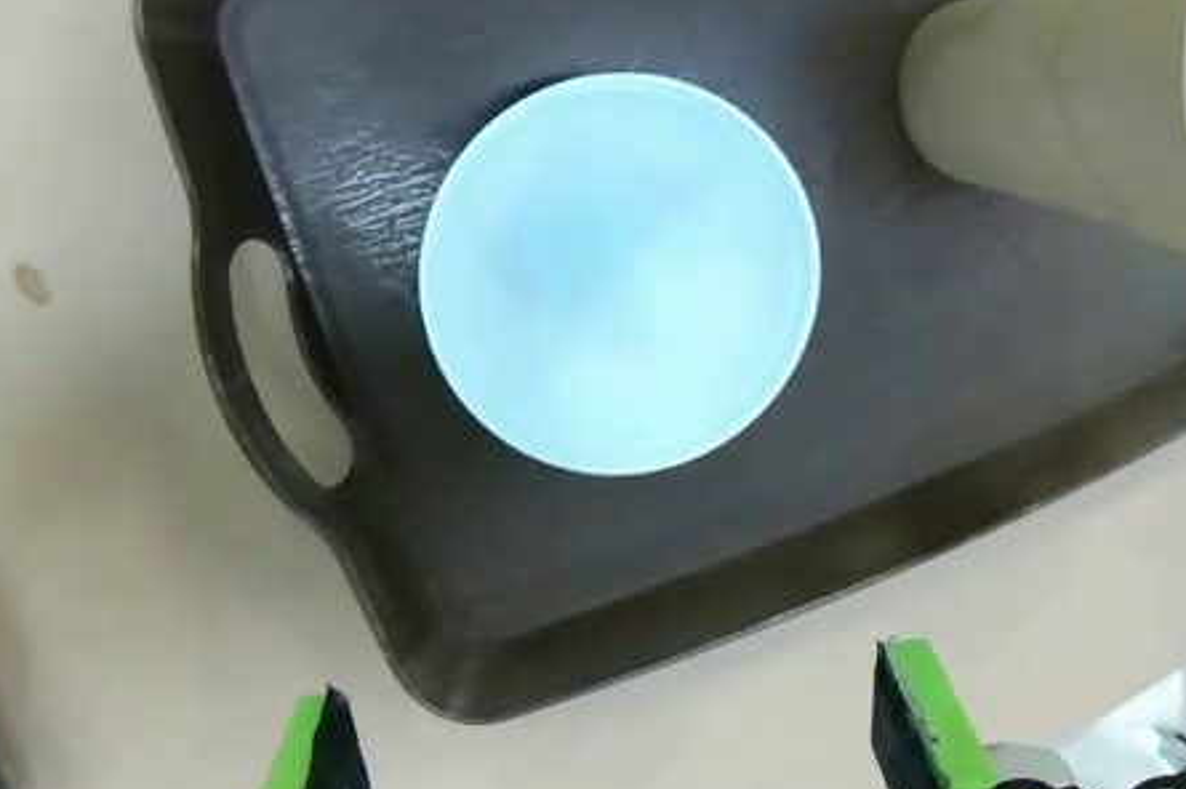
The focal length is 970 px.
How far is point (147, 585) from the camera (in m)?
0.323
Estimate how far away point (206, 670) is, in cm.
33.5
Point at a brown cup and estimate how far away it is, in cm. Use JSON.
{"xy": [1131, 113], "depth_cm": 19.3}
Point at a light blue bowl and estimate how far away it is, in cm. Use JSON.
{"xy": [622, 315], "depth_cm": 28.3}
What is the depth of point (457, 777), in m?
0.369
